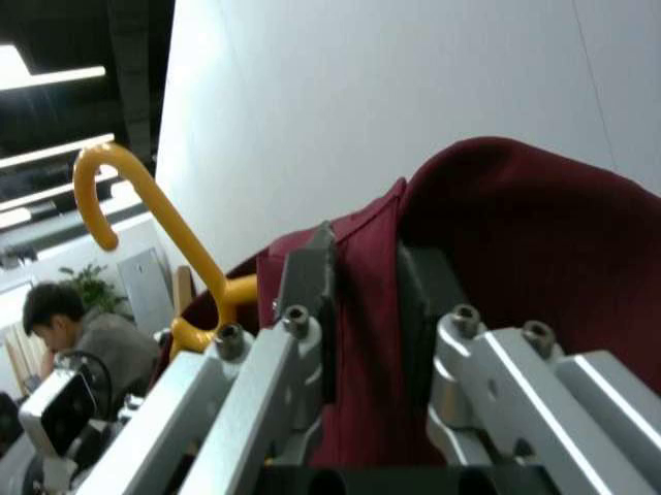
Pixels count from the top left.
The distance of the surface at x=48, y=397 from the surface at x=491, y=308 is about 0.343 m.
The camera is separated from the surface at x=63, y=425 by 0.288 m.
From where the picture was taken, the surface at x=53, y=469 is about 0.289 m away.
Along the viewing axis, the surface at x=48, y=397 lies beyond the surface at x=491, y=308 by 0.144 m.
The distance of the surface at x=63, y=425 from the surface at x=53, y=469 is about 0.031 m.
